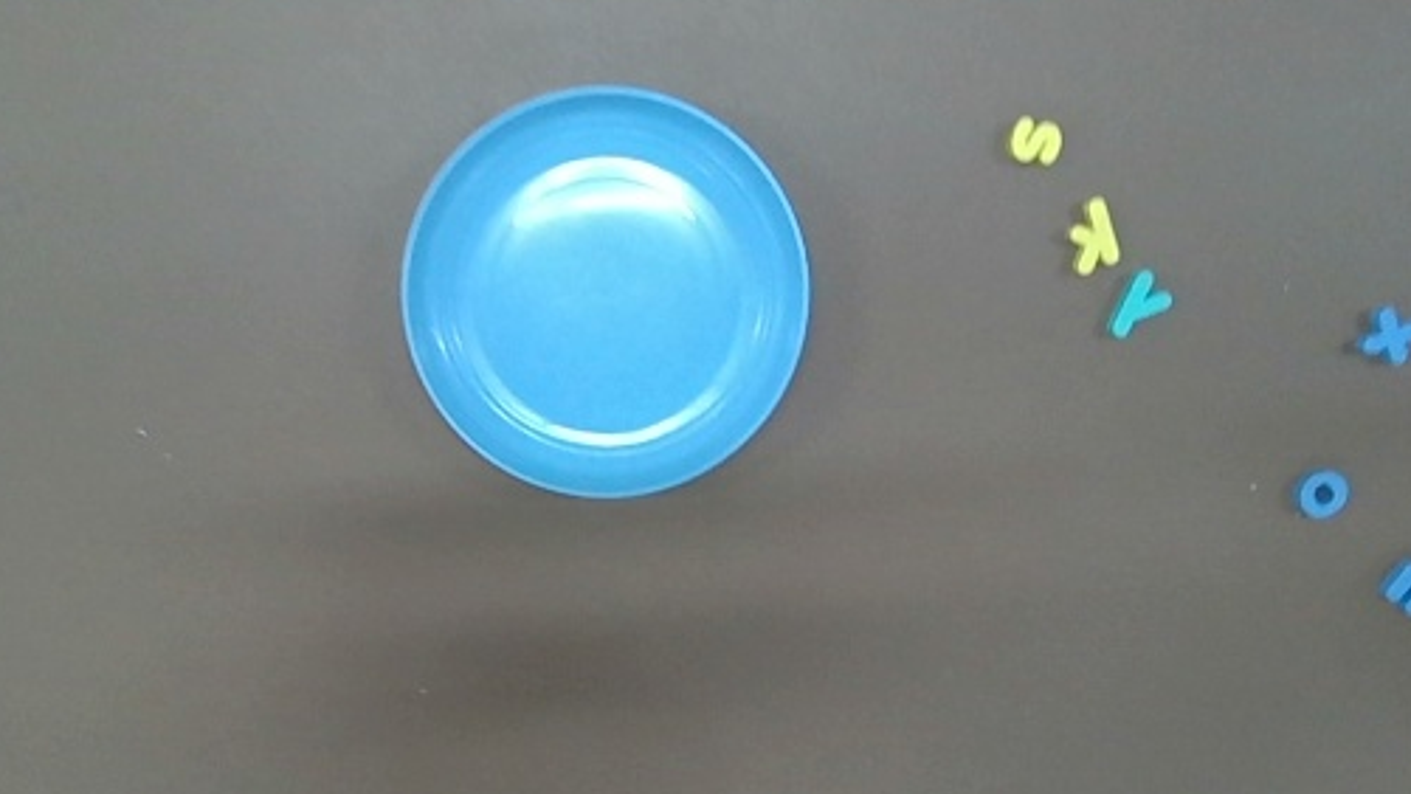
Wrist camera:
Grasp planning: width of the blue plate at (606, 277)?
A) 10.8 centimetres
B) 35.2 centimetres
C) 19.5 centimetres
C
